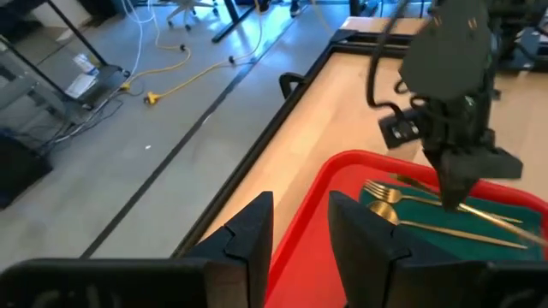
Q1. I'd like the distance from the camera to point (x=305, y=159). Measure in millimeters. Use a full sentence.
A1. The camera sees point (x=305, y=159) at a depth of 573 millimeters.

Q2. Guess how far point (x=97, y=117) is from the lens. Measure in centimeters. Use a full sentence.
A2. The z-distance from the camera to point (x=97, y=117) is 262.5 centimeters.

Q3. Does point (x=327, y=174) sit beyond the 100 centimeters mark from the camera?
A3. no

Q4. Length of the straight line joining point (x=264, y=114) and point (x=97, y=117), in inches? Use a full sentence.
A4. Point (x=97, y=117) lies at a distance from point (x=264, y=114) of about 68.6 inches.

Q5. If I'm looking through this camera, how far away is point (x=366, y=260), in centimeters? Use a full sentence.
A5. Point (x=366, y=260) is at a depth of 8.0 centimeters.

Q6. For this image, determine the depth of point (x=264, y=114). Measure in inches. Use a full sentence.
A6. Seen from the camera, point (x=264, y=114) lies at a depth of 78.8 inches.

